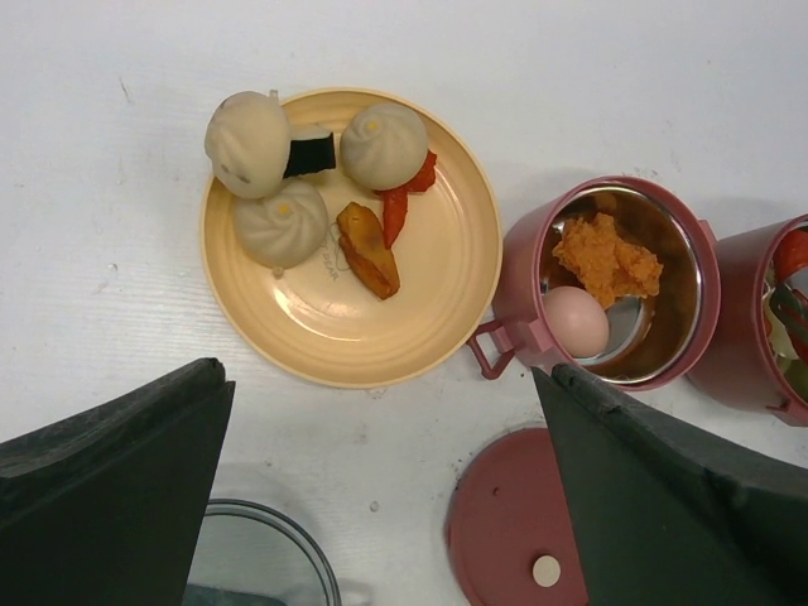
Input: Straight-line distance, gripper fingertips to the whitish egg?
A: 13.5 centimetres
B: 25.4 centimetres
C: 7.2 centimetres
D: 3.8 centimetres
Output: B
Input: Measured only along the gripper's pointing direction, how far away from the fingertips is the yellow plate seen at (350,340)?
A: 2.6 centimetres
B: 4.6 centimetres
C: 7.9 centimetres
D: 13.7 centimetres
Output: D
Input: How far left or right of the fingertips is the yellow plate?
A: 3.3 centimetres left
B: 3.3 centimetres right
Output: A
